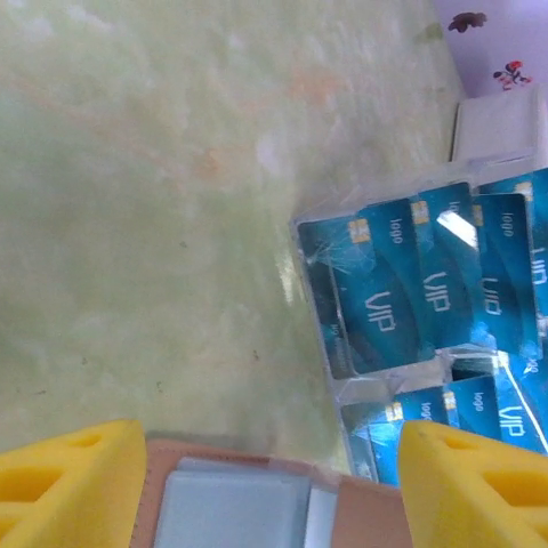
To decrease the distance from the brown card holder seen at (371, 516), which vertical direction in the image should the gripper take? down
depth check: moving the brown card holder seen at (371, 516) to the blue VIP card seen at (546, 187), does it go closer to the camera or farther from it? farther
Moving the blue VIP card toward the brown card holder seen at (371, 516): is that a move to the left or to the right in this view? left
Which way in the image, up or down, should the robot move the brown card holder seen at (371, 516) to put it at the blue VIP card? up
